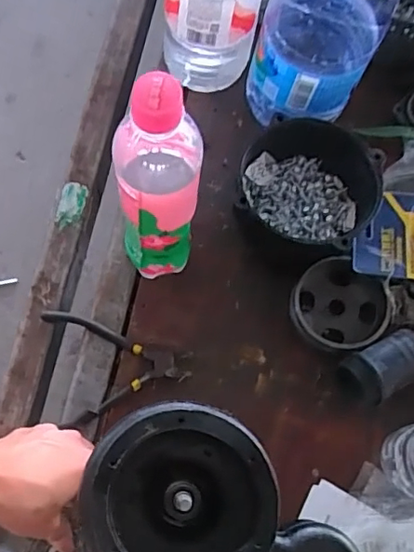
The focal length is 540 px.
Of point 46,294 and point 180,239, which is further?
point 46,294

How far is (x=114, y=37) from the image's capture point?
62.5cm

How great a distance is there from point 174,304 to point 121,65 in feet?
0.89

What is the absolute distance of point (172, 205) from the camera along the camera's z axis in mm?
395

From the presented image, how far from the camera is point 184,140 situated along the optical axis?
414 mm

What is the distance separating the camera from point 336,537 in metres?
0.31

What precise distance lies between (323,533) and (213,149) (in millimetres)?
420

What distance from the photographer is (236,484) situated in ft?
1.10

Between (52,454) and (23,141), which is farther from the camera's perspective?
(23,141)

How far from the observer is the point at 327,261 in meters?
0.55

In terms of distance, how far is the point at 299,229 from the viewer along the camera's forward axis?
1.788 feet

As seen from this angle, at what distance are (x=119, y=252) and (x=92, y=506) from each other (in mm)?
296

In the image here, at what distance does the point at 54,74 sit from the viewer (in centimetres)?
164.6

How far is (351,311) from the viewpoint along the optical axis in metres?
0.55

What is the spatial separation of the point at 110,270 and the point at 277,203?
0.18 metres

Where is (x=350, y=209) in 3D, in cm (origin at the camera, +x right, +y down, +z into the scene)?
(13.6, -6.0, 55.5)

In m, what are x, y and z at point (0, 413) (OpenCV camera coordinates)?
(-0.194, 0.129, 0.481)

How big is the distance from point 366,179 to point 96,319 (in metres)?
0.30

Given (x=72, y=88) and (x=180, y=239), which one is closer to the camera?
(x=180, y=239)

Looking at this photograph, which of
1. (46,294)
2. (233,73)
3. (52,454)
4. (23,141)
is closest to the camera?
(52,454)

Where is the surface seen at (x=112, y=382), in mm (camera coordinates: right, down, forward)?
(-93, 104, 512)

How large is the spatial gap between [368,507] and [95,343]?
295mm

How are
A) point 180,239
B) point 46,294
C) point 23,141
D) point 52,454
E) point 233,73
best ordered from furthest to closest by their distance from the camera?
point 23,141, point 233,73, point 46,294, point 180,239, point 52,454
